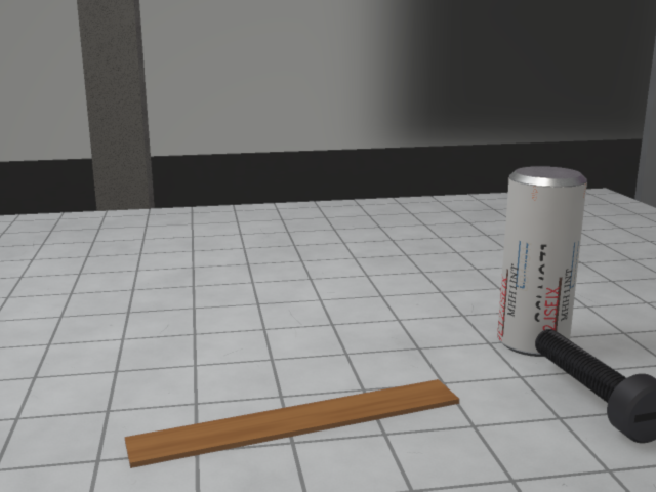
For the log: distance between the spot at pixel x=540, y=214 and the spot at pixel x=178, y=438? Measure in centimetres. 28.4
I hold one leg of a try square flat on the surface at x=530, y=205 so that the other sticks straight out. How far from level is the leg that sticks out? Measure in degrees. 0
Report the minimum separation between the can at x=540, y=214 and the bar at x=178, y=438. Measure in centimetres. 7.9
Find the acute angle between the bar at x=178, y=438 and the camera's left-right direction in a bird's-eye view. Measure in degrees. 21
